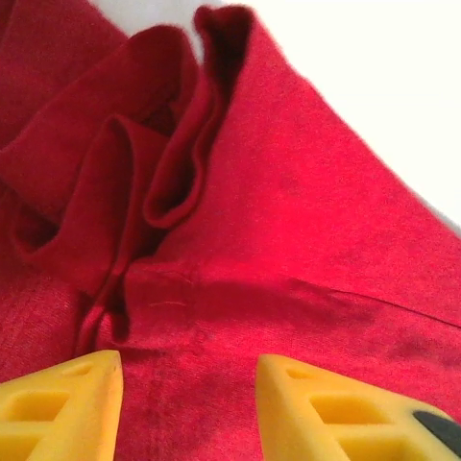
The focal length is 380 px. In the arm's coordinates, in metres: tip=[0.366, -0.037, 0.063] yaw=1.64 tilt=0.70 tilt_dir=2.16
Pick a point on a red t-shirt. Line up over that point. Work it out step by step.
Red t-shirt: at (98, 191)
Spot straight below the gripper: (122, 326)
Offset right in the image ≈ -0.011 m
Offset up in the image ≈ 0.044 m
Image right, in the arm's axes = (cos(yaw), sin(yaw)) = (cos(1.64), sin(1.64)) = (-0.069, 0.998)
Image up, in the arm's axes = (-sin(yaw), cos(yaw)) = (-0.998, -0.069)
Move = offset right × image right + offset up × image up = -0.011 × (-0.069, 0.998) + 0.044 × (-0.998, -0.069) = (-0.043, -0.014) m
New position = tip + move = (0.366, -0.037) + (-0.043, -0.014) = (0.323, -0.051) m
Distance to move = √((-0.043)² + (-0.014)²) = 0.045 m
Already lined up (within 0.02 m)? 0.045 ≥ 0.02, so no
